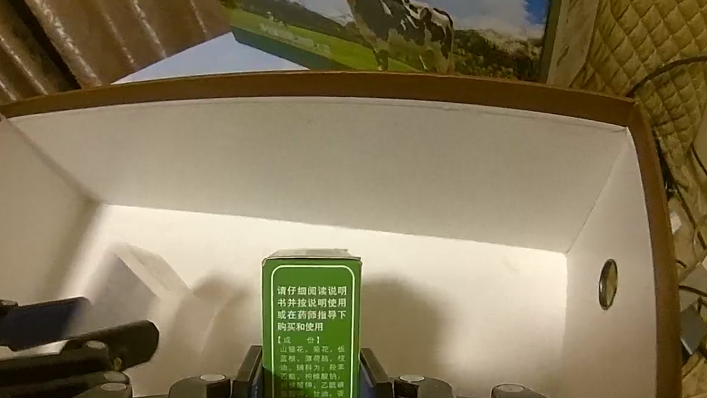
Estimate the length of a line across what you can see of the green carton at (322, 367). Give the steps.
Real size ~ 2.6 cm
Edge pixels: (264, 367), (357, 367)
Size in pixels = 357 - 264 = 93 px
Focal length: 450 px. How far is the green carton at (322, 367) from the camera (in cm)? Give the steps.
Depth = focal length * real size / size in pixels = 450 * 2.6 / 93 = 12.6 cm
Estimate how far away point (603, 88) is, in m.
0.43
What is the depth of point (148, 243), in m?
0.29
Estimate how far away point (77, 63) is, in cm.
119.2
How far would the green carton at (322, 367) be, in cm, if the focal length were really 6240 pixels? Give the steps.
Depth = focal length * real size / size in pixels = 6240 * 2.6 / 93 = 174.5 cm
